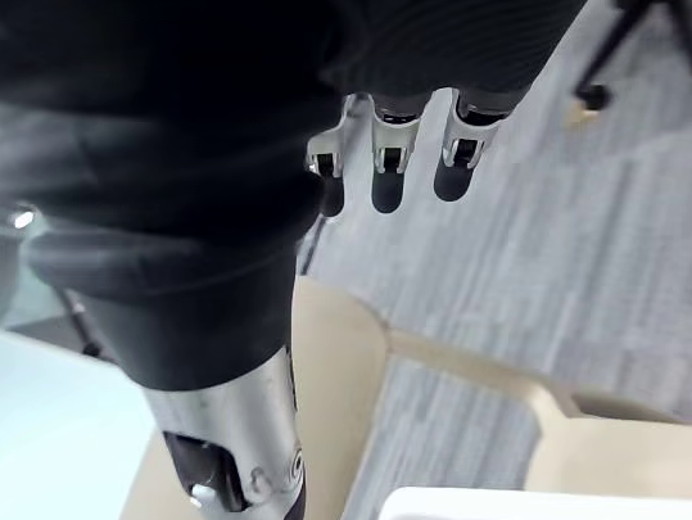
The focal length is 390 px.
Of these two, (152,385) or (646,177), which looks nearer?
(152,385)

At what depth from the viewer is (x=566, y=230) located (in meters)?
1.001

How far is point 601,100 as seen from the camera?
41.89 inches

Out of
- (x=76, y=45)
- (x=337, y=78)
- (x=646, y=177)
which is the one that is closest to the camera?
(x=76, y=45)

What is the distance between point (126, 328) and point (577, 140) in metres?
1.245

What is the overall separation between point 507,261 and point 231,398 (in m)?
1.155

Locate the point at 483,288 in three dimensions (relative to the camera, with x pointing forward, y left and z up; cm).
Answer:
(115.6, -40.3, -8.4)

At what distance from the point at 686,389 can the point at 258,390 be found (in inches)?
34.76

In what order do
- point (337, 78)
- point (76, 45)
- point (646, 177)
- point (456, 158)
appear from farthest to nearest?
1. point (646, 177)
2. point (456, 158)
3. point (337, 78)
4. point (76, 45)

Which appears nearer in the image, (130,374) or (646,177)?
(130,374)

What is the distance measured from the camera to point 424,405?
117.3 cm

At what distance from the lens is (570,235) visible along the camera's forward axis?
3.244ft

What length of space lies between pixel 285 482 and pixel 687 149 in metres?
1.076

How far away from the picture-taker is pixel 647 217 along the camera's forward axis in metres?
0.849

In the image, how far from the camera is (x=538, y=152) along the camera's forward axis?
3.840 feet

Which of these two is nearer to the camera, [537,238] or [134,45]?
[134,45]

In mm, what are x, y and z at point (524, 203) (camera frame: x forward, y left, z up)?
(1149, -512, 161)

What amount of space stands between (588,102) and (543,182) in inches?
9.01

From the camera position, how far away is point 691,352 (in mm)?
695

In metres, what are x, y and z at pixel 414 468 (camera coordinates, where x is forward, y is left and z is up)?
(1.116, -0.198, -0.609)

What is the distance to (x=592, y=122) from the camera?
1.055 meters

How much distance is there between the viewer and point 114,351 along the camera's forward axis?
6.5 cm

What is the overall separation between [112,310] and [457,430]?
3.718ft
